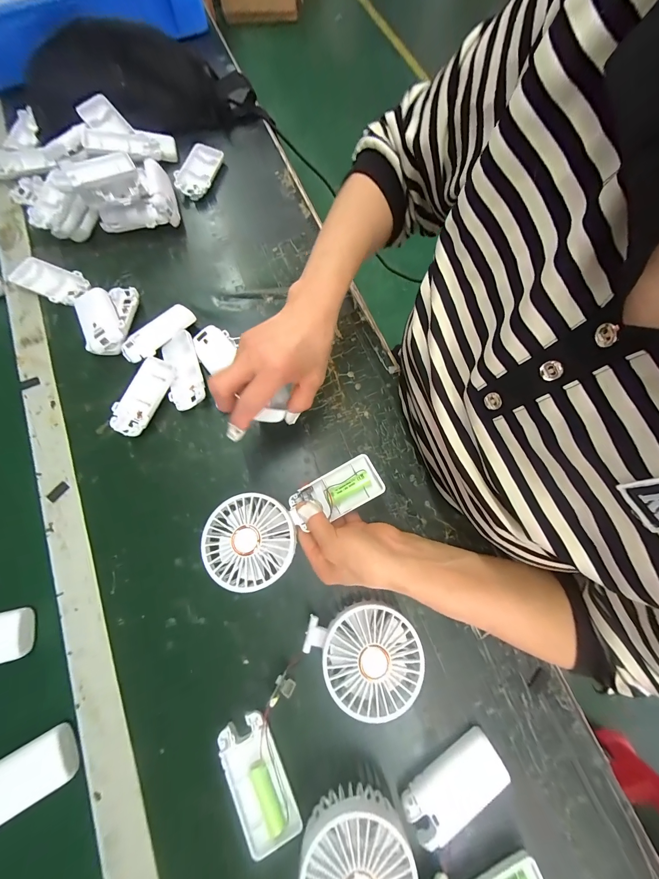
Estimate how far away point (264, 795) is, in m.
0.255
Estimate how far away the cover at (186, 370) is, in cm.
36.0
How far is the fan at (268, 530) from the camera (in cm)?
30.0
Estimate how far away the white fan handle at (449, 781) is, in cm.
26.4
